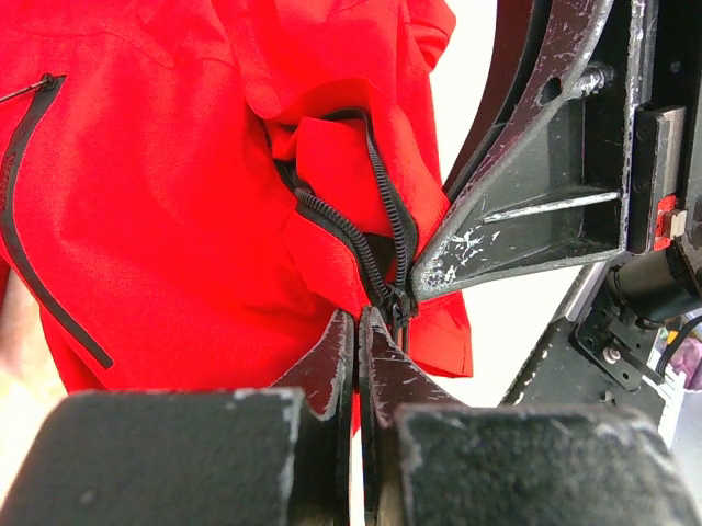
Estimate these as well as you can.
**Is the spot at pixel 235,433 nearer than 0.79 inches to the camera or not?**
no

**Depth order question: does the spot at pixel 27,173 come after the spot at pixel 648,241 going away from the camera?**
yes

**At what distance from the camera does the spot at pixel 146,252 appear? No need to be exact.**
Around 9 inches.

